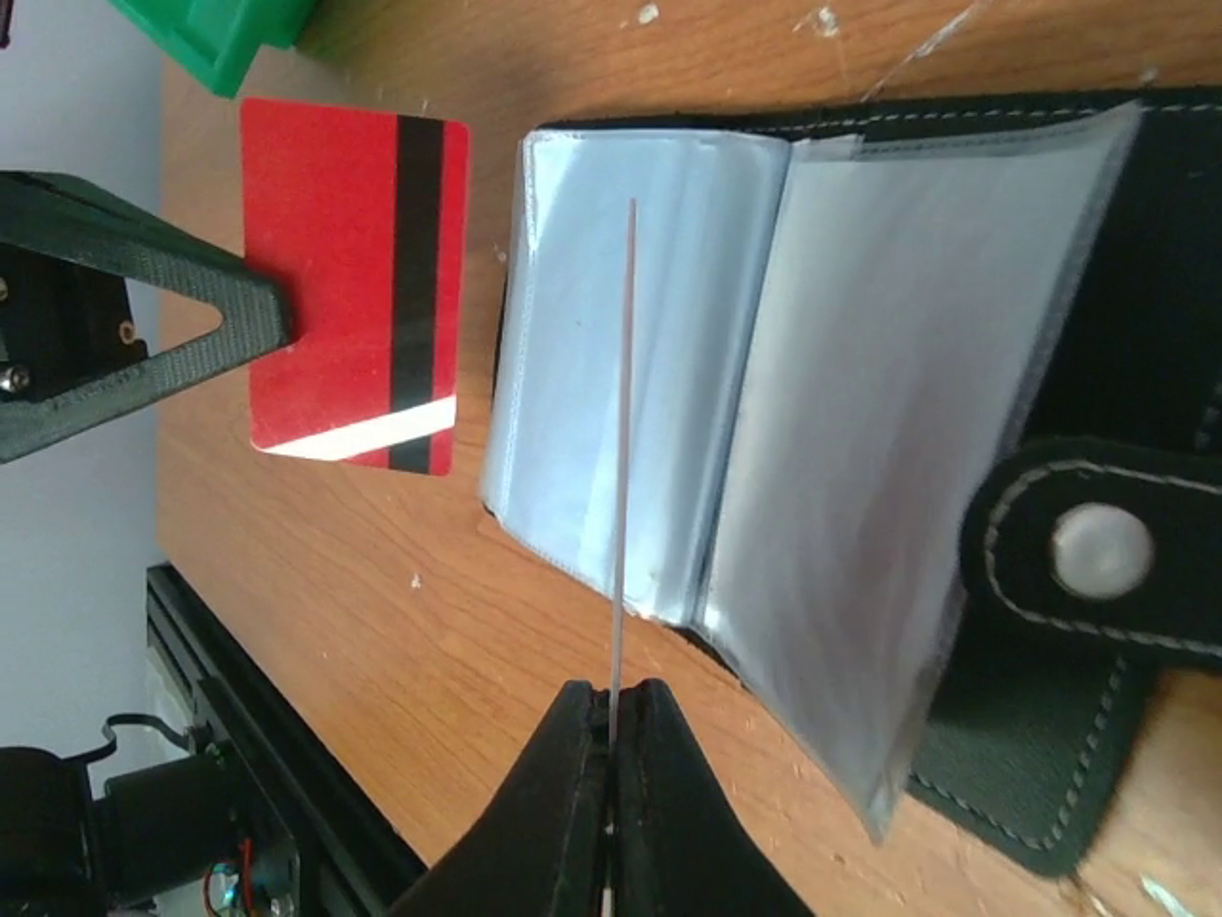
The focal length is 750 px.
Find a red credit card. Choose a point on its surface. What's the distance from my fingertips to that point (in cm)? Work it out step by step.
Where the fingertips would meet: pixel (621, 709), depth ≈ 9.6 cm
Red credit card: pixel (354, 195), depth ≈ 17.1 cm
Forward = object depth − fingertip depth = 17.1 − 9.6 = 7.5 cm
Right of the fingertips ≈ -6.0 cm
Down from the fingertips ≈ -9.2 cm
Distance = √(forward² + right² + down²) = √(7.5² + (-6.0)² + (-9.2)²) = 13.3 cm
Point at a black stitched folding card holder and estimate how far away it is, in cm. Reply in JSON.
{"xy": [1051, 514], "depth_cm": 7.4}
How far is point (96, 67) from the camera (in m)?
0.55
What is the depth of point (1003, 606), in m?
0.08
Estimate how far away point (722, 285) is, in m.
0.14
